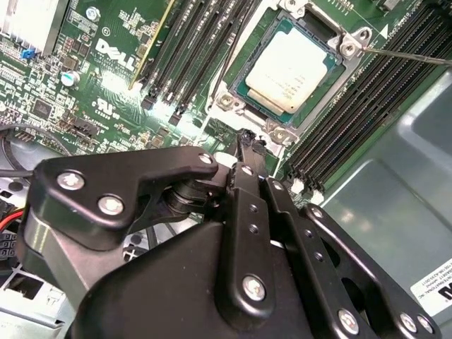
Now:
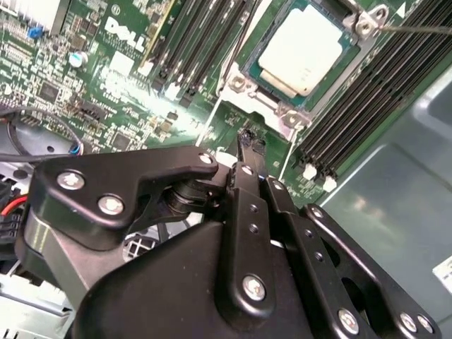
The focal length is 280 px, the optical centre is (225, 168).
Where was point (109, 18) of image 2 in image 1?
[100, 39]
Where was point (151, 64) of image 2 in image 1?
[140, 85]
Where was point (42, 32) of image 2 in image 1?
[35, 53]
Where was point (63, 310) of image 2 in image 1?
[56, 322]
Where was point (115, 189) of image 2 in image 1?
on the gripper
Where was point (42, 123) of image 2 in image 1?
[36, 139]
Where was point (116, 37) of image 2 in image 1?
[107, 56]
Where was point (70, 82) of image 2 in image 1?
[63, 100]
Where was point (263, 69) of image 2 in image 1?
[250, 88]
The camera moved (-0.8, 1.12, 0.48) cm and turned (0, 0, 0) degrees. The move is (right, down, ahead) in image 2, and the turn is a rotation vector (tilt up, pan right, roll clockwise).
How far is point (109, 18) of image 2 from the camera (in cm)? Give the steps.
Match in image 1: (100, 39)
Lens distortion: small
With the camera's turn undone = (100, 39) rotated by (0, 0, 0) degrees = (100, 39)
Parallax in y = 39 - 18 = 21 px
Pixels from centre = 39 - 168 = -129 px
Depth = (focal length * move down - pixels from centre * move ahead) / parallax = (280 * 1.12 - (-129) * 0.48) / 21 = (313.6 - (-61.92)) / 21 = 375.52 / 21 = 17.9 cm
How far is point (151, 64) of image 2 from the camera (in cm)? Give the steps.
Match in image 1: (140, 85)
Lens distortion: small
With the camera's turn undone = (140, 85) rotated by (0, 0, 0) degrees = (140, 85)
Parallax in y = 85 - 64 = 21 px
Pixels from centre = 85 - 168 = -83 px
Depth = (focal length * move down - pixels from centre * move ahead) / parallax = (280 * 1.12 - (-83) * 0.48) / 21 = (313.6 - (-39.84)) / 21 = 353.44 / 21 = 16.8 cm
